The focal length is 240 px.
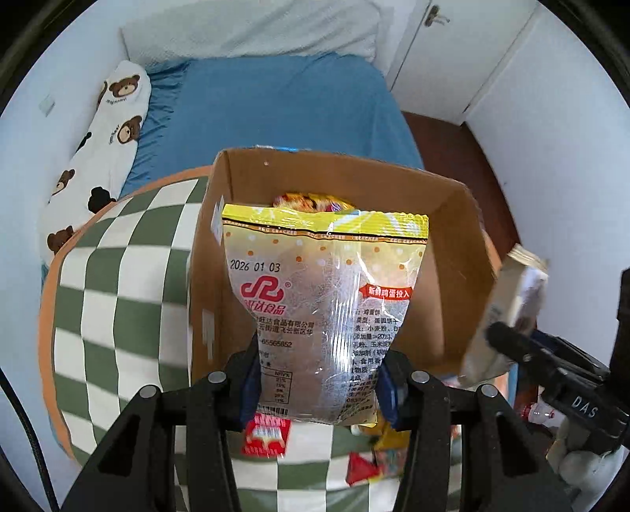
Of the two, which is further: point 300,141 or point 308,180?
point 300,141

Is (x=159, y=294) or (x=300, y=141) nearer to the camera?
(x=159, y=294)

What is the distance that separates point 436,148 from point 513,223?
35.95 inches

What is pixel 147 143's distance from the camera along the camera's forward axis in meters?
0.720

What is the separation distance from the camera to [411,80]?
129.5 cm

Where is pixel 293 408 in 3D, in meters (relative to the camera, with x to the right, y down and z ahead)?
(-0.008, 0.069, 0.096)

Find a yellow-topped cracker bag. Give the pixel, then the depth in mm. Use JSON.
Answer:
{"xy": [322, 299], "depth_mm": 84}

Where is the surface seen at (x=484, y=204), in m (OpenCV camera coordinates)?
(1.329, -0.420, 1.461)

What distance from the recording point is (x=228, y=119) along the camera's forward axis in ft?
2.471

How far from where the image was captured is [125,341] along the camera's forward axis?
0.237 meters

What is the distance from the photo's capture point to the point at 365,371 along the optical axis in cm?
8.9

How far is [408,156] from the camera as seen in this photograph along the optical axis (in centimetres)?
75.4

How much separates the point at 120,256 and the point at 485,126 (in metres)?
2.430

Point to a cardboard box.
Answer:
[453, 243]

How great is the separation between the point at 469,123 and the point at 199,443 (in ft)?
8.343

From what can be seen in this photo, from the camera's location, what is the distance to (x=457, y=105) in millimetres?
1487

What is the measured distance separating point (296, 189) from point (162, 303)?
0.225m

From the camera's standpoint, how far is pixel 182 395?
65 mm

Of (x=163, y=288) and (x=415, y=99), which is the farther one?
(x=415, y=99)

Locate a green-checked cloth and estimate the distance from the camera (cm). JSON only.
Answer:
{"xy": [117, 315], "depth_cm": 24.3}
